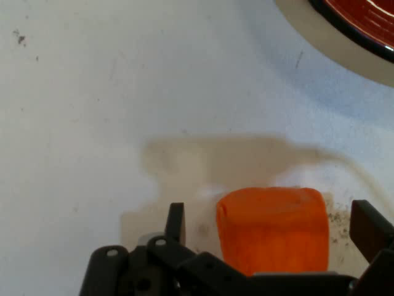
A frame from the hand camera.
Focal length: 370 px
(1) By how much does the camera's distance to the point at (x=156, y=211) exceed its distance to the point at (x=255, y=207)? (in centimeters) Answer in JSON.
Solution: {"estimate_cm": 5.3}
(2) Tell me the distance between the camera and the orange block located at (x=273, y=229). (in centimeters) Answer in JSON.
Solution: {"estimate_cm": 17.8}
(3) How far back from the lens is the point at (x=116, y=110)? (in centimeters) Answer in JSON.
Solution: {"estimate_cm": 24.4}
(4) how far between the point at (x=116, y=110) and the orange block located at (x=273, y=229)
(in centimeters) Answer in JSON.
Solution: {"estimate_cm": 12.8}
